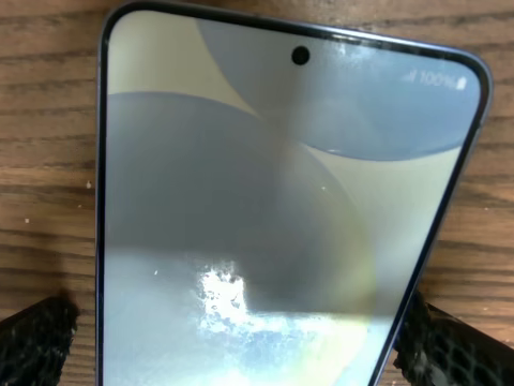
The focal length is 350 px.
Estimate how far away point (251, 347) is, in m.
0.094
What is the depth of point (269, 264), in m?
0.084
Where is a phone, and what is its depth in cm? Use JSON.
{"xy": [289, 129], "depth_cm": 7.3}
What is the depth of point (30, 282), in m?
0.093
